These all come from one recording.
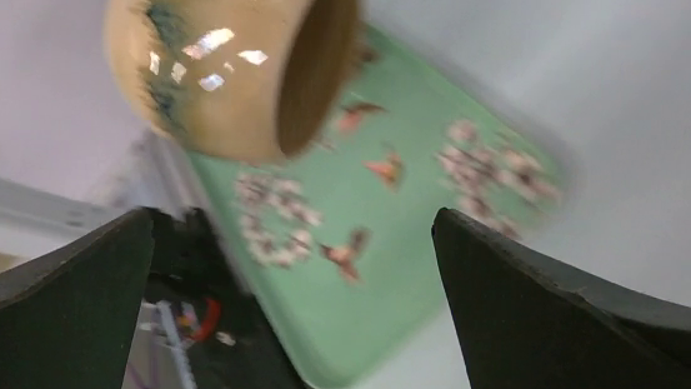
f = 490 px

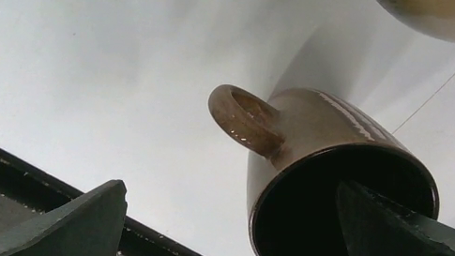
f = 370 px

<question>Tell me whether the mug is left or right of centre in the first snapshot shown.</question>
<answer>left</answer>
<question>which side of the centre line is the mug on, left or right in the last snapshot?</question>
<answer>right</answer>
